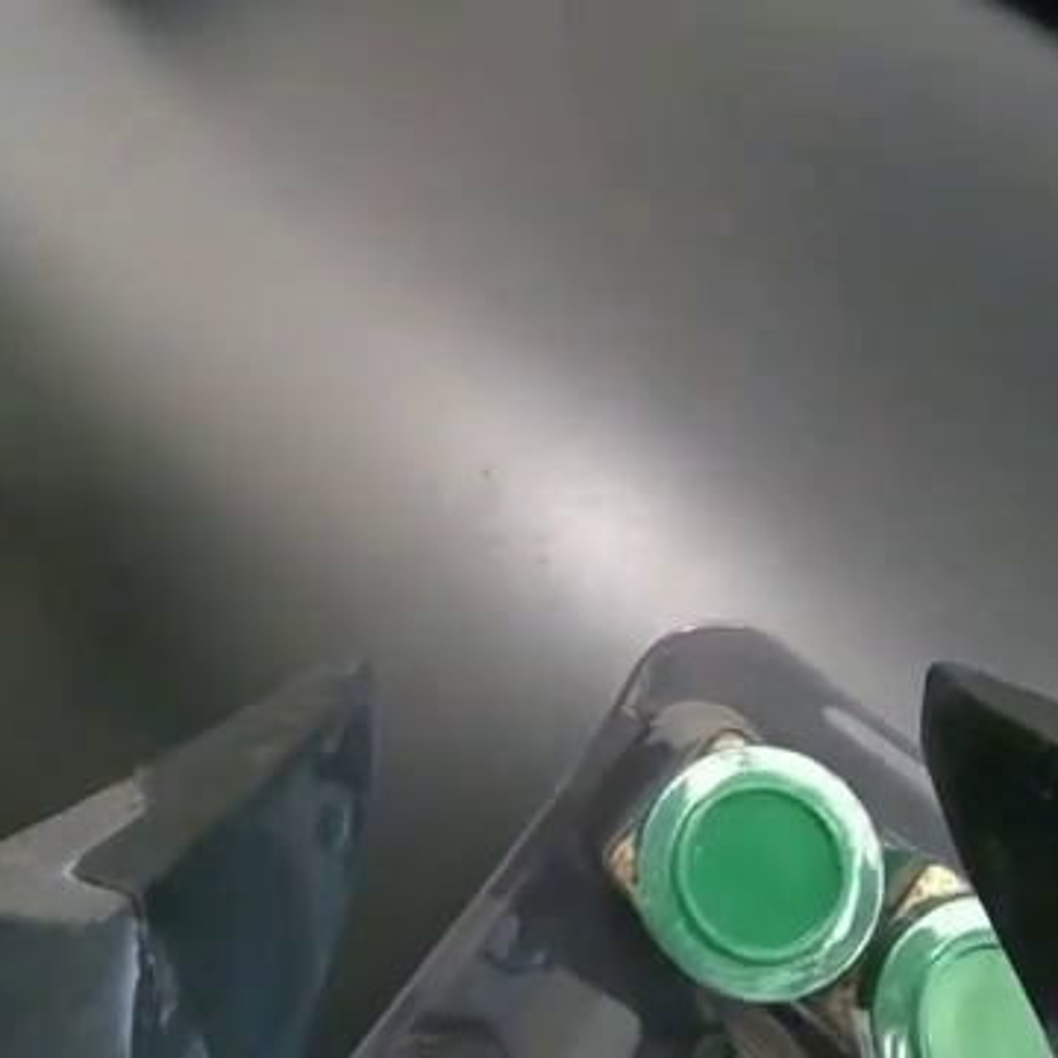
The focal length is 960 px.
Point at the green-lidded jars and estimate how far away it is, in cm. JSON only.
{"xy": [750, 862], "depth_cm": 17.2}
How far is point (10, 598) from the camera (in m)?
0.310
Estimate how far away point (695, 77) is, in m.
0.347
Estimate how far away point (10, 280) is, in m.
0.341
